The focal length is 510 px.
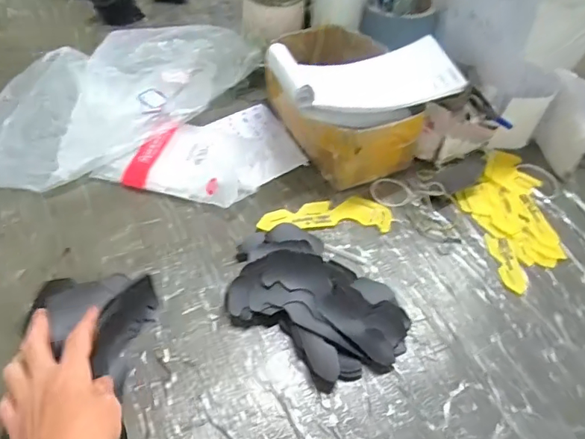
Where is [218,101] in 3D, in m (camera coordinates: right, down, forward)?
(-0.094, -0.150, 0.652)

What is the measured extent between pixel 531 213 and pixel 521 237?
3.7cm

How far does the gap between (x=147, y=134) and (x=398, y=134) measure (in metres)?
0.289

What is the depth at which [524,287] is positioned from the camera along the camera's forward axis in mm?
528

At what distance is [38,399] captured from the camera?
0.367 meters

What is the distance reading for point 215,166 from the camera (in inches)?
22.82

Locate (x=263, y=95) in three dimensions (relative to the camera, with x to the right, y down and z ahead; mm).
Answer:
(-38, -164, 681)

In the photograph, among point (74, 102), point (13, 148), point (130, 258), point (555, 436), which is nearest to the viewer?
point (555, 436)

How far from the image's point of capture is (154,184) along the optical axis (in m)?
0.568

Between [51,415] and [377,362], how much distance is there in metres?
0.264

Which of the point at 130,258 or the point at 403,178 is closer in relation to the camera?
the point at 130,258

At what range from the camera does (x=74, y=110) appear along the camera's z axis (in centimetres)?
61.4

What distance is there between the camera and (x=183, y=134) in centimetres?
59.8

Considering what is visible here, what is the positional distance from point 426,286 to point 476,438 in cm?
15.1

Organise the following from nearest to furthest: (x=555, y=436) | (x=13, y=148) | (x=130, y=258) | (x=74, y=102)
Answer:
(x=555, y=436)
(x=130, y=258)
(x=13, y=148)
(x=74, y=102)

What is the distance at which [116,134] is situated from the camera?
1.952 ft

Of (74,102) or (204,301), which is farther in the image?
(74,102)

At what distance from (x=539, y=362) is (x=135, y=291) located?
0.375 metres

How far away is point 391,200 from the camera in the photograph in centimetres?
59.6

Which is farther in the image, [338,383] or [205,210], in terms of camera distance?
[205,210]

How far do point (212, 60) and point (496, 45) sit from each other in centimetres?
35.4

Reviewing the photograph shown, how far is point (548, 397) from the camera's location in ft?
1.495

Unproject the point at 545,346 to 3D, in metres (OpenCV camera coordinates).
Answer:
(0.238, 0.120, 0.485)
